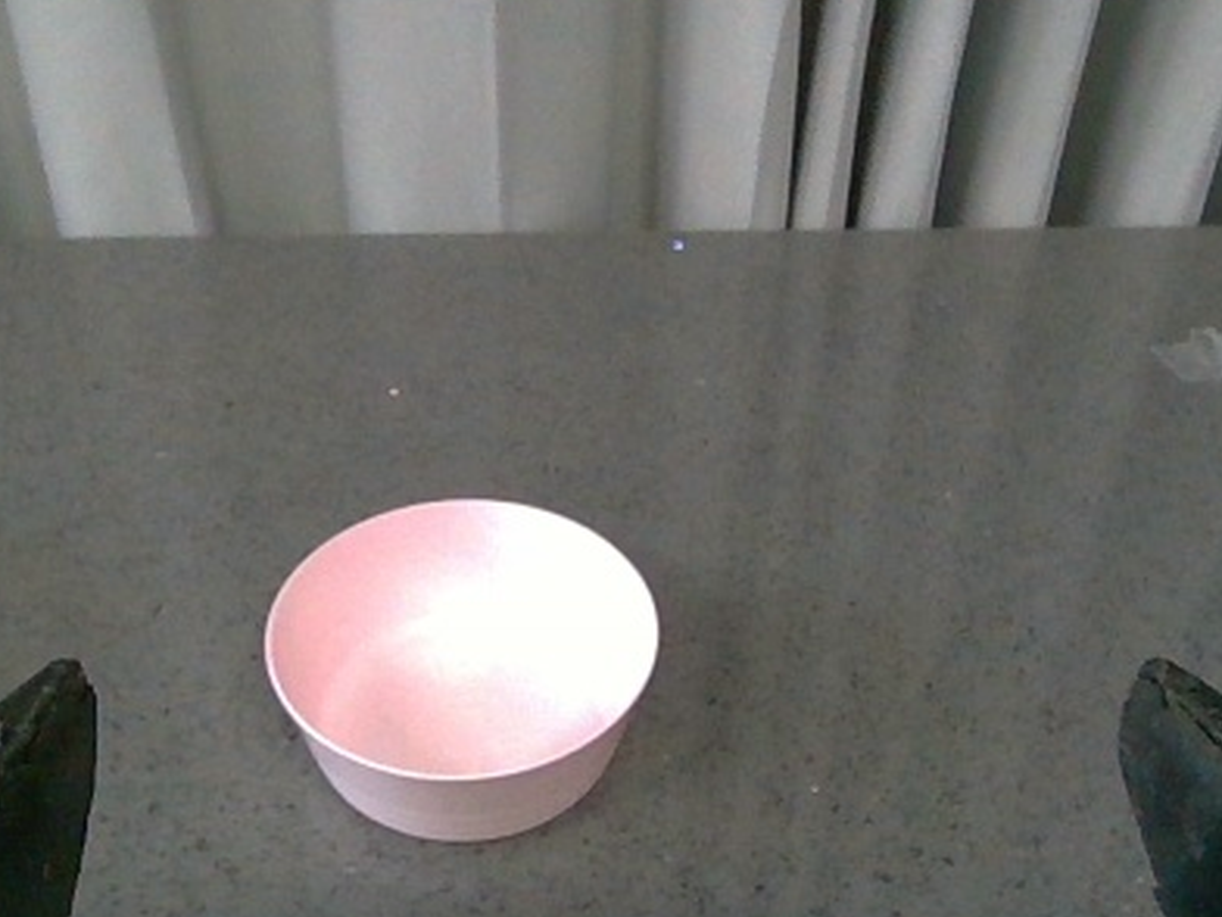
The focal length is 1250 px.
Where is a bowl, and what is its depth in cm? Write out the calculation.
Pixel: (462, 669)
Opposite edges: (371, 821), (529, 506)
Span in pixels = √((529 - 371)² + (821 - 506)²) = 352 px
Physical span ≈ 12.0 cm
Distance = focal length · physical span / span in pixels = 1250 · 12.0 / 352 = 42.6 cm
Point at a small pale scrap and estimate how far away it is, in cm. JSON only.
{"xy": [1211, 354], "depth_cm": 61.2}
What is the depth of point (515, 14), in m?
0.649
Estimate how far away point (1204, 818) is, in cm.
8.9
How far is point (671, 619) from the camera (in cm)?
45.4
